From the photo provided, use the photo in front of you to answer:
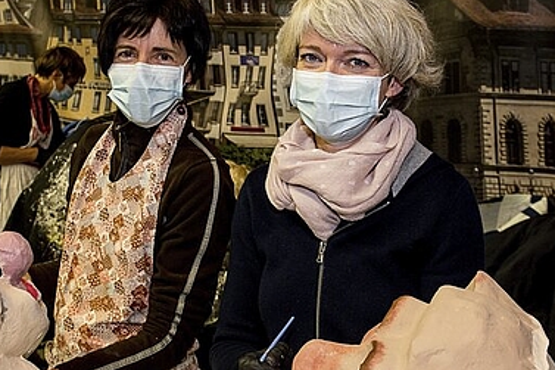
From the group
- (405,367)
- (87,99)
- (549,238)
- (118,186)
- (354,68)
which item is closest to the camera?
(405,367)

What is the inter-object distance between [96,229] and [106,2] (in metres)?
2.54

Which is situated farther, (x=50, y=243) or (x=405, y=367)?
(x=50, y=243)

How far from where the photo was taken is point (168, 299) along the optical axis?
1.47m

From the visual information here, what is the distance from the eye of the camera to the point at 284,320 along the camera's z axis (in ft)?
4.26

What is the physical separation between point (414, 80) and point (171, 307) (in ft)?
1.97

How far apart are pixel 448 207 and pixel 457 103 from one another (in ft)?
4.95

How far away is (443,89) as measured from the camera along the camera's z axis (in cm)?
269

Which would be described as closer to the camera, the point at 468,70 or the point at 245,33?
the point at 468,70

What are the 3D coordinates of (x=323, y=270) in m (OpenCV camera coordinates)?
(0.07, 0.13, 1.26)

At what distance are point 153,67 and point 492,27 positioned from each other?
1332 millimetres

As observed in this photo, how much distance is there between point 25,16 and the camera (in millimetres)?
4384

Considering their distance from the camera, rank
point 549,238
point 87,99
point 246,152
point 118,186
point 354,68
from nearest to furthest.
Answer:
point 354,68 < point 118,186 < point 549,238 < point 246,152 < point 87,99

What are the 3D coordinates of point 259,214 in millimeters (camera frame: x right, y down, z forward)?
(-30, 50, 1366)

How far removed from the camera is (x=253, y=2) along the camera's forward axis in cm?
324

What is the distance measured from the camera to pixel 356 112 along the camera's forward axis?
1.31 metres

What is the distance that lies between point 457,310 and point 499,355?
7 cm

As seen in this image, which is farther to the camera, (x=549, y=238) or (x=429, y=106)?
(x=429, y=106)

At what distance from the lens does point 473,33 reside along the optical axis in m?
2.55

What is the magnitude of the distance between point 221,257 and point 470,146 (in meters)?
1.37

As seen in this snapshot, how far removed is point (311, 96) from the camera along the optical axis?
51.3 inches

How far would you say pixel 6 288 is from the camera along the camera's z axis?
1.27 m

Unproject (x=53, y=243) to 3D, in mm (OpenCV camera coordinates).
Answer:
(-786, 207, 2796)
